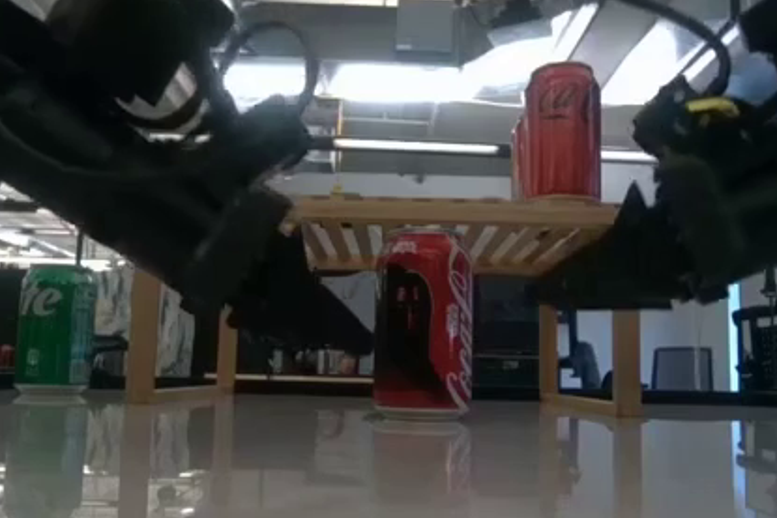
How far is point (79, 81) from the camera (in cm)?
32.4
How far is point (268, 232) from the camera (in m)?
0.238
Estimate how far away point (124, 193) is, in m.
0.283
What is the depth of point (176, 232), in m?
0.290
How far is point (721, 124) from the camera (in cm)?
30.5
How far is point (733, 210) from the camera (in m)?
0.252
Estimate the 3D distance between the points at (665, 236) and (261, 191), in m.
0.180
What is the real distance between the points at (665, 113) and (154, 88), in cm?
25.4
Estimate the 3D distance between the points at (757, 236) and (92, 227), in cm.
32.2
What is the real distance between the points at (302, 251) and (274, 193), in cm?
5.8
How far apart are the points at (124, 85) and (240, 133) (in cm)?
5.8
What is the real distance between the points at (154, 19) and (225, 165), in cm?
6.9
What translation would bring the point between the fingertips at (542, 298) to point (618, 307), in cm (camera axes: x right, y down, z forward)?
5.5, 0.6, 2.2
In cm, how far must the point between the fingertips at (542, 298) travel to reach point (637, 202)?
10.0
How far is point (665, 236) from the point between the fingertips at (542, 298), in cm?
10.1
